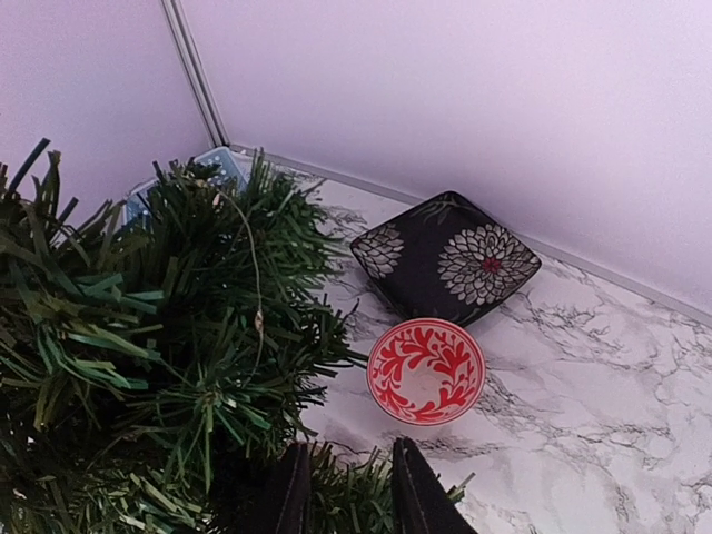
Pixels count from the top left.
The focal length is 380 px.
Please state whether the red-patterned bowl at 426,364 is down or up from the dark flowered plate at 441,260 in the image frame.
Down
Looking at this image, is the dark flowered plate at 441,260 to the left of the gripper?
No
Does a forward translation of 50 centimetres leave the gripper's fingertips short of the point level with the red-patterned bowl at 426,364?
No
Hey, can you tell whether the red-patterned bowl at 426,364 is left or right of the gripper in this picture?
Right
